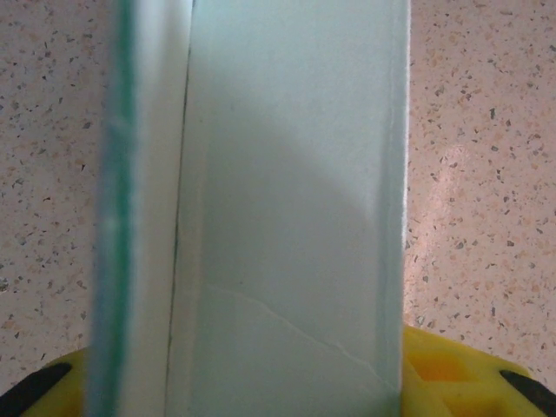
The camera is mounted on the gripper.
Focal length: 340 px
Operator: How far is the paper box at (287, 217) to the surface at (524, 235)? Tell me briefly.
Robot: Around 15.8 centimetres.
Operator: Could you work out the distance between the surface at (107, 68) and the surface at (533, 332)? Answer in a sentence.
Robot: That's roughly 23.9 centimetres.
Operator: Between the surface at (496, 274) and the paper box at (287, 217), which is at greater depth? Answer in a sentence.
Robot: The more distant is the surface at (496, 274).
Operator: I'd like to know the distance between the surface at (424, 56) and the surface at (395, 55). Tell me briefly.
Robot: approx 13.1 centimetres
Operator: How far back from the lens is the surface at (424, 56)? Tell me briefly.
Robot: 16.8 centimetres.
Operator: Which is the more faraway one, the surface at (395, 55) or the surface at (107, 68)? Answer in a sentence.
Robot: The surface at (107, 68) is deeper.
